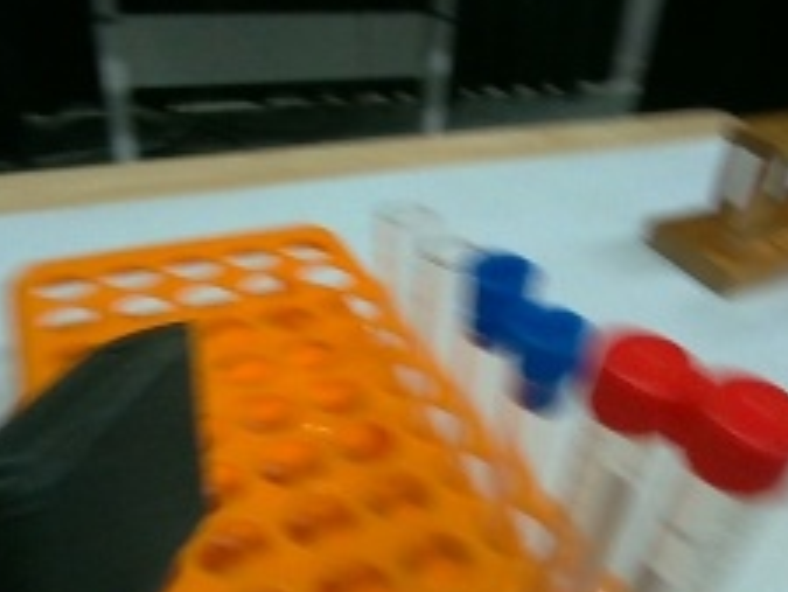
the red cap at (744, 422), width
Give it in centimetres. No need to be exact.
2 centimetres
